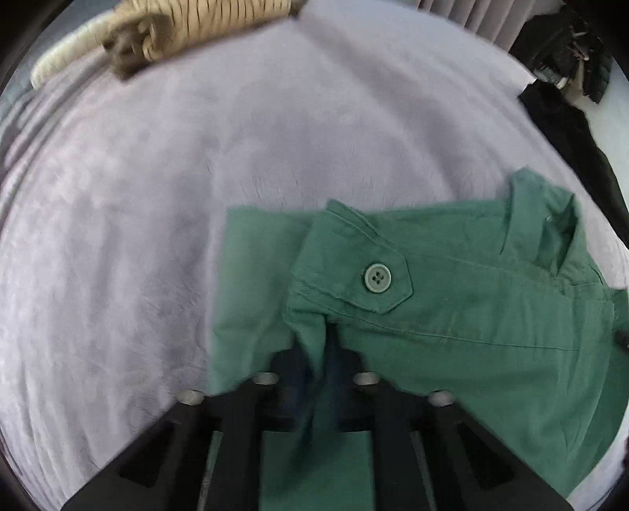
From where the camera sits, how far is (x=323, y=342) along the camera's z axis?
113 millimetres

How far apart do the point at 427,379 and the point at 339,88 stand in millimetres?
254

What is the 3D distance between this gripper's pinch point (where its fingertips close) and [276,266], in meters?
0.040

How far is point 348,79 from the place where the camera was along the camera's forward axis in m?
0.200

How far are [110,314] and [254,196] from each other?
0.137 meters

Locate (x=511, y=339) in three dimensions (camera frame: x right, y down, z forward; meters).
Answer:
(0.138, 0.051, 0.124)

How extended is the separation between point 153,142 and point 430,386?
0.300m

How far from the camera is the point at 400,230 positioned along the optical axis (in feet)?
0.464

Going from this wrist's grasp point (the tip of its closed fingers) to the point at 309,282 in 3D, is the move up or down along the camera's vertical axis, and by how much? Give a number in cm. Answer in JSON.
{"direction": "up", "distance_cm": 2.7}

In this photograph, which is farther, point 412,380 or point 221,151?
point 221,151

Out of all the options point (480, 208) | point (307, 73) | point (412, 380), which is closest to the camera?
point (412, 380)

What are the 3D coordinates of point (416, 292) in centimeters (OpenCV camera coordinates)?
(5.8, 1.4, 13.0)

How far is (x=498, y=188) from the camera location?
168mm

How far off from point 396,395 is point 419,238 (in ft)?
0.330

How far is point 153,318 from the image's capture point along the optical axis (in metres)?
0.130

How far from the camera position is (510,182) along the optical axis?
0.569 feet

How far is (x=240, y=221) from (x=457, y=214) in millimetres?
148

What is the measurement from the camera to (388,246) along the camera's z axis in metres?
0.134

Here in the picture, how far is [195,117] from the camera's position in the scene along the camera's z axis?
18.6cm

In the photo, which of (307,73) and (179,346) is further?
(307,73)

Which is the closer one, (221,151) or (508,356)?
(508,356)

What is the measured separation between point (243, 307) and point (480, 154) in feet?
0.806

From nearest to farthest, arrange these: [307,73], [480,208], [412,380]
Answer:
1. [412,380]
2. [480,208]
3. [307,73]

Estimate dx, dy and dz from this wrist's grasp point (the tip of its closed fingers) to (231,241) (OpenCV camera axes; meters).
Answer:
(-0.049, -0.050, 0.010)

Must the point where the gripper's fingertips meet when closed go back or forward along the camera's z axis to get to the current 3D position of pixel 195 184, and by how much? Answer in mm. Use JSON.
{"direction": "forward", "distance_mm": 30}

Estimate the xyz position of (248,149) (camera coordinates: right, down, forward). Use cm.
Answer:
(-5.0, -8.9, 16.8)

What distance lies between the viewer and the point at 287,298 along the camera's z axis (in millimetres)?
122
